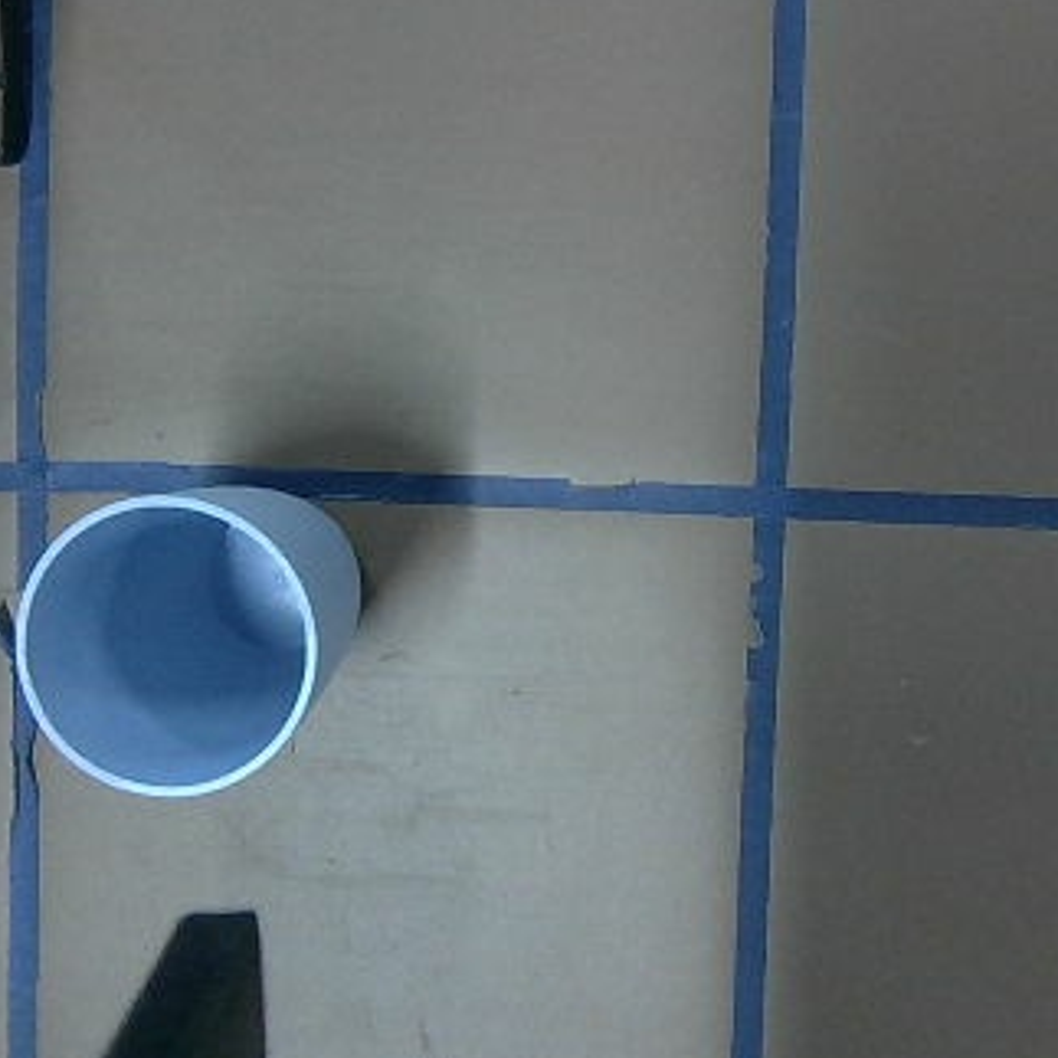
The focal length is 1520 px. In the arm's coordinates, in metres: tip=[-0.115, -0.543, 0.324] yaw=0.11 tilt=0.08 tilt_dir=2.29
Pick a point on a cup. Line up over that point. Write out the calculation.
Cup: pixel (188, 614)
Spot straight below the gripper: (682, 545)
Error right in the image: about -0.155 m
Error up in the image: about -0.019 m
Image right, in the arm's axes = (cos(yaw), sin(yaw)) = (cos(0.11), sin(0.11)) = (0.994, 0.110)
Image up, in the arm's axes = (-sin(yaw), cos(yaw)) = (-0.110, 0.994)
Move = error right * image right + error up * image up = -0.155 * (0.994, 0.110) + (-0.019) * (-0.110, 0.994) = (-0.152, -0.036) m
Goal = tip + move = (-0.115, -0.543) + (-0.152, -0.036) = (-0.267, -0.579) m
Length of the move = sqrt((-0.152)^2 + (-0.036)^2) = 0.156 m
Lined up before the move (within 0.02 m)? 0.156 >= 0.02, so no
